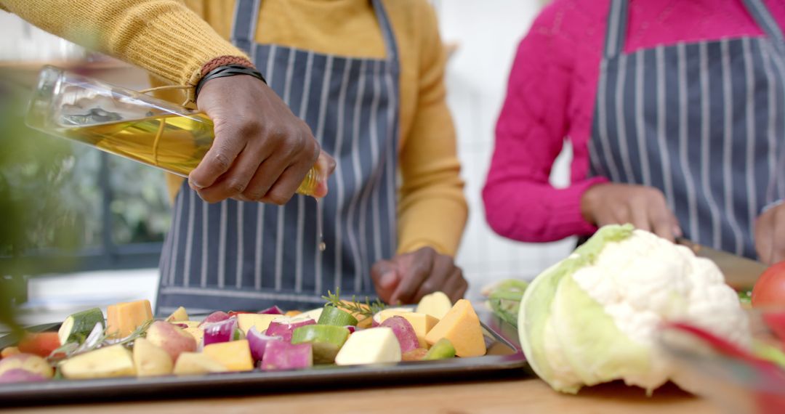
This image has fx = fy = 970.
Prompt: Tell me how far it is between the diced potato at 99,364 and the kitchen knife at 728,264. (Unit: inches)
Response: 26.0 in

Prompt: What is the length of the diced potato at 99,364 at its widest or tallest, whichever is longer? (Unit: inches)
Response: 2.2 in

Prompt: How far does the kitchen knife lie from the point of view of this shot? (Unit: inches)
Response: 41.4 in

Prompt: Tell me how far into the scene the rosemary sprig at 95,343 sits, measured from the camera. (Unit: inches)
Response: 32.6 in

